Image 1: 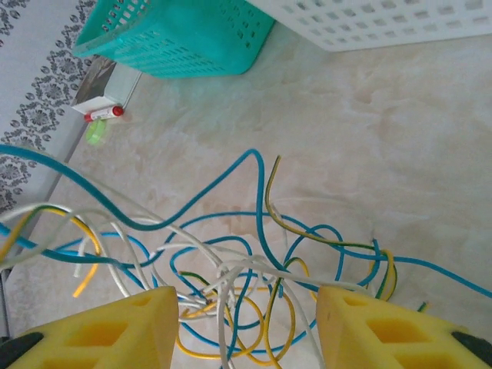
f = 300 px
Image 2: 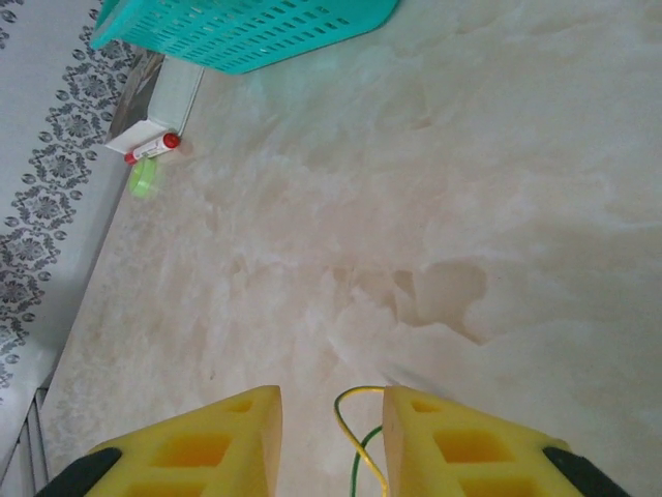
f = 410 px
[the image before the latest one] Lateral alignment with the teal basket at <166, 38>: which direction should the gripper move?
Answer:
left
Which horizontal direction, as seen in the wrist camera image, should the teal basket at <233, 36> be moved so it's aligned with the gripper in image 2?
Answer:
right
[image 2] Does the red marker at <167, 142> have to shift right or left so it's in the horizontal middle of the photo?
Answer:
right
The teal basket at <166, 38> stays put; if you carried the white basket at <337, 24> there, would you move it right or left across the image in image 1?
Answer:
left
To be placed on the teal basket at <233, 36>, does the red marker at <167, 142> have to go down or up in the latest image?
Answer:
up
